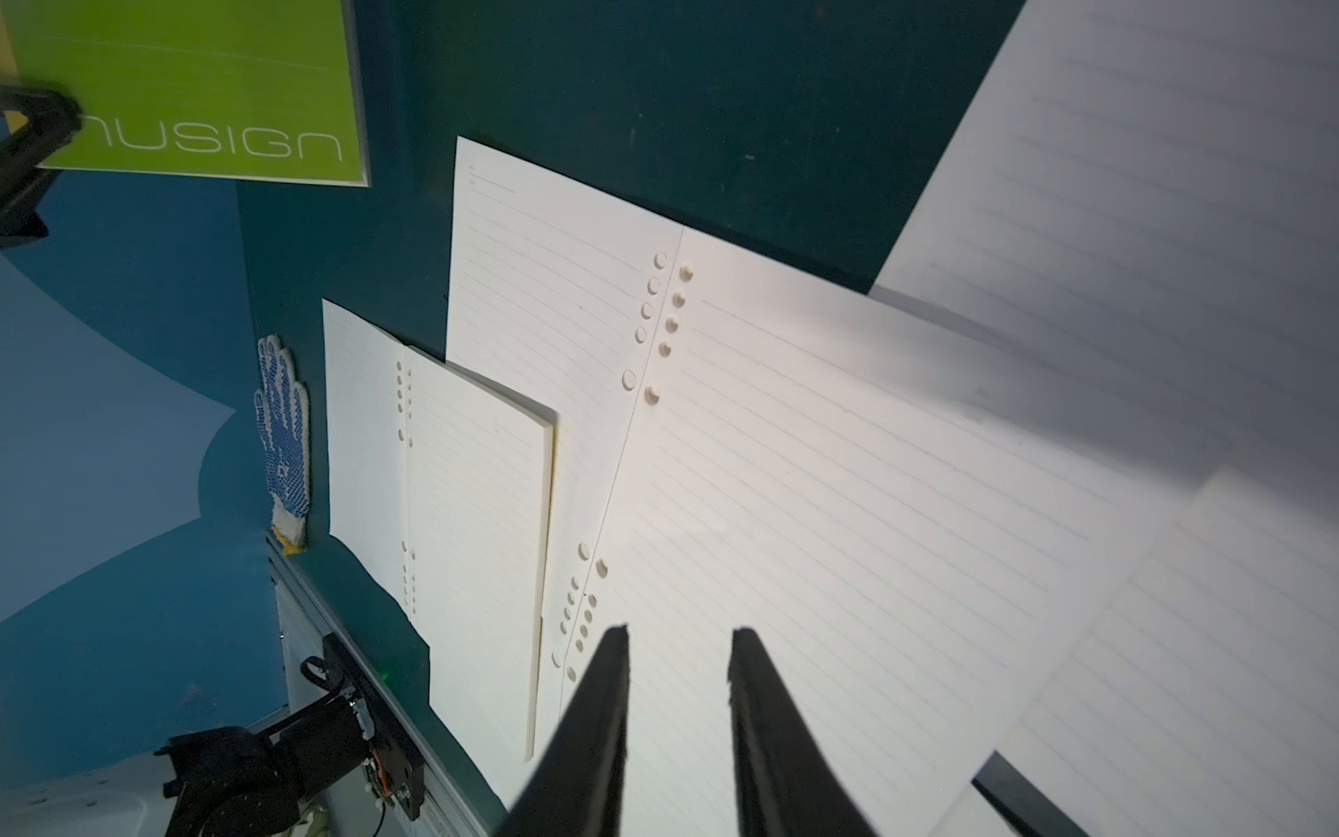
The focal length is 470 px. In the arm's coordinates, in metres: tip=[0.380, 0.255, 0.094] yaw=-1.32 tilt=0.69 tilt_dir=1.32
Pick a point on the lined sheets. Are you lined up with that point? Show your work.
Lined sheets: at (834, 471)
Going straight down, the gripper lands at: (809, 534)
Offset right in the image ≈ 0.008 m
Offset up in the image ≈ 0.022 m
Image right, in the arm's axes = (cos(yaw), sin(yaw)) = (cos(-1.32), sin(-1.32)) = (0.248, -0.969)
Image up, in the arm's axes = (-sin(yaw), cos(yaw)) = (0.969, 0.248)
Move = offset right × image right + offset up × image up = 0.008 × (0.248, -0.969) + 0.022 × (0.969, 0.248) = (0.023, -0.002) m
Target = tip + move = (0.380, 0.255) + (0.023, -0.002) = (0.403, 0.253) m
Length of the move = √(0.023² + (-0.002)²) = 0.023 m
Lined up (within 0.02 m)? 0.023 ≥ 0.02, so no
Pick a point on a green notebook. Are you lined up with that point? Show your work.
Green notebook: at (203, 88)
Going straight down, the gripper lands at: (809, 534)
Offset right in the image ≈ -0.276 m
Offset up in the image ≈ 0.171 m
Image right, in the arm's axes = (cos(yaw), sin(yaw)) = (cos(-1.32), sin(-1.32)) = (0.248, -0.969)
Image up, in the arm's axes = (-sin(yaw), cos(yaw)) = (0.969, 0.248)
Move = offset right × image right + offset up × image up = -0.276 × (0.248, -0.969) + 0.171 × (0.969, 0.248) = (0.097, 0.310) m
Target = tip + move = (0.380, 0.255) + (0.097, 0.310) = (0.477, 0.565) m
Length of the move = √(0.097² + 0.310²) = 0.325 m
Lined up (within 0.02 m)? 0.325 ≥ 0.02, so no
